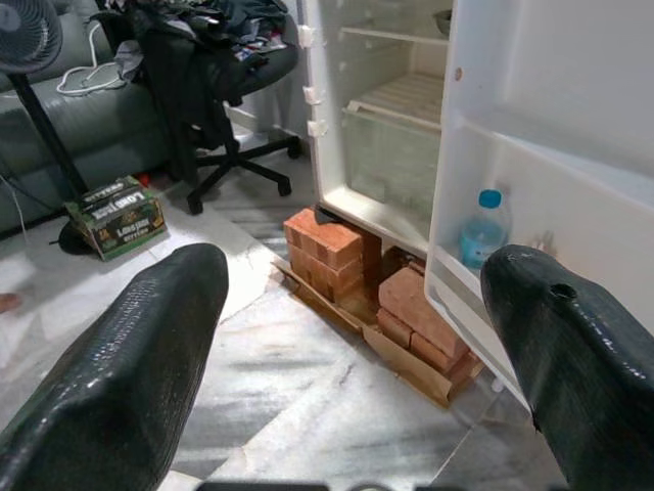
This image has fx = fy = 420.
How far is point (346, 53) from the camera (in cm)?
89.7
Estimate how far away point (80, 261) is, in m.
1.297
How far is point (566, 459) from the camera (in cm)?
7.1
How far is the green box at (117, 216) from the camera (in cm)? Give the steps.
True size ≈ 22.1 cm
Opposite edges: (103, 186), (132, 248)
Apparent size = √((132 - 103)² + (248 - 186)²) = 68 px
Distance = focal length × true size / apparent size = 420 × 22.1 / 68 = 136.5 cm
